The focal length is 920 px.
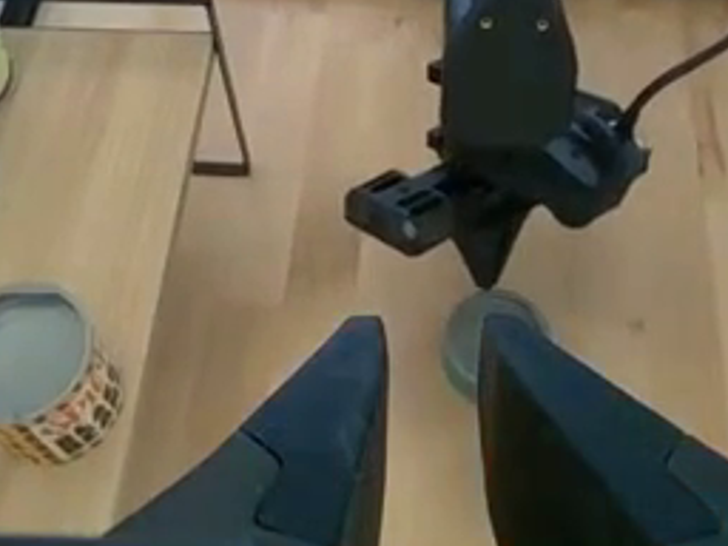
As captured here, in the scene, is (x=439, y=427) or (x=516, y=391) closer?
(x=516, y=391)

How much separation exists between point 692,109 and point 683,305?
0.540ft

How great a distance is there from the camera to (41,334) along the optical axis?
1.299 feet

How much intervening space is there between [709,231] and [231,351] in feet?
1.10

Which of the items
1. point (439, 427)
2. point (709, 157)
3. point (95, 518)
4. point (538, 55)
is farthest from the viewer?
point (709, 157)

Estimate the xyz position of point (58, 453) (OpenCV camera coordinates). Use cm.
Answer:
(-13.6, 7.9, 41.1)

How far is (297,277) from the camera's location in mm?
630

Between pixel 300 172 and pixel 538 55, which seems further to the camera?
pixel 300 172

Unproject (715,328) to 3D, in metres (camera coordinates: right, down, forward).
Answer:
(0.226, 0.034, 0.603)

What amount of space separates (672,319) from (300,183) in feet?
0.89

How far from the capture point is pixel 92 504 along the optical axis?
414 millimetres

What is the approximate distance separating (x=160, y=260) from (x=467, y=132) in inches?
6.93

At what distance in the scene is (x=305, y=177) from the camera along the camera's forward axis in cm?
66.7

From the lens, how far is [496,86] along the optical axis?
0.39m

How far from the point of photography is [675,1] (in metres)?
0.73

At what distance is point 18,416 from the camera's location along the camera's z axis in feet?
1.23

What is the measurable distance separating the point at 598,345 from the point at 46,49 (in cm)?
39.0

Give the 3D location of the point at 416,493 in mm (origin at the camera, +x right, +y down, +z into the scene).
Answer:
(31, 129, 561)

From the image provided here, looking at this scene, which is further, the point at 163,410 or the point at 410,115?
the point at 410,115

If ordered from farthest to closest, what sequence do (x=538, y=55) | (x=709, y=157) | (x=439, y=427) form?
1. (x=709, y=157)
2. (x=439, y=427)
3. (x=538, y=55)

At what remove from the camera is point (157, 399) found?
0.59 meters

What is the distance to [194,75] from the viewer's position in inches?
20.79

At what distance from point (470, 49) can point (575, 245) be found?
0.28 metres
